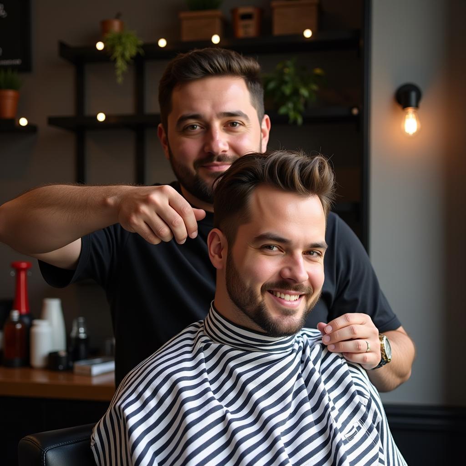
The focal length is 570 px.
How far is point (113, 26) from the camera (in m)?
3.36
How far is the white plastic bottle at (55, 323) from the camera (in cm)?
327.3
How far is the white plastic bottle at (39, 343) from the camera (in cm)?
315.0
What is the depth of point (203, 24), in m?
3.26
